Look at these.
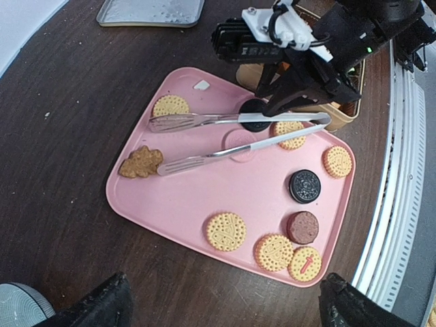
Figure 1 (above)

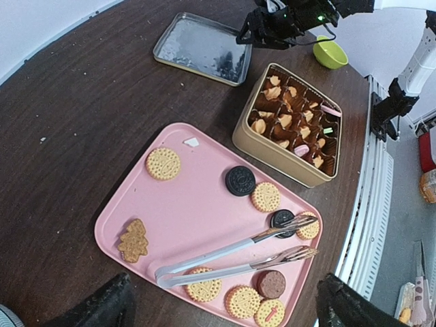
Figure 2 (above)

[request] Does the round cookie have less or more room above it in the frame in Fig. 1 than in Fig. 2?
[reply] more
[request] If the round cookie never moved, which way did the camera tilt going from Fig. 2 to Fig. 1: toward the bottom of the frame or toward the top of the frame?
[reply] toward the top of the frame
